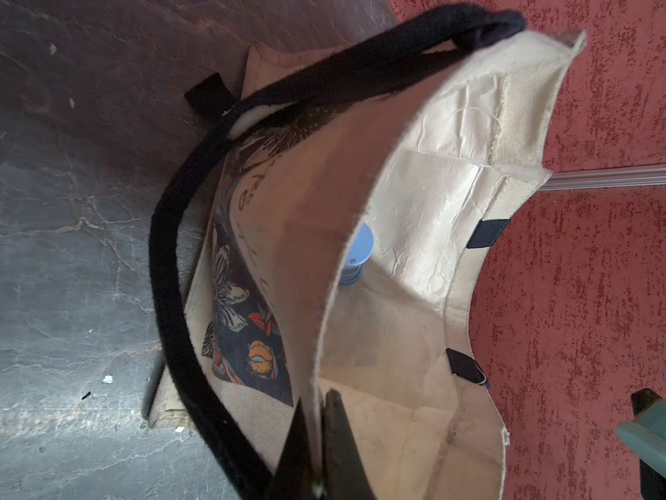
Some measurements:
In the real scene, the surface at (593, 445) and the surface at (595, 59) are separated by 713 mm, point to point.
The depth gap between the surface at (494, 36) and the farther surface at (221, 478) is 183 mm.
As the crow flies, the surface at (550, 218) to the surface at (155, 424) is 969 mm.
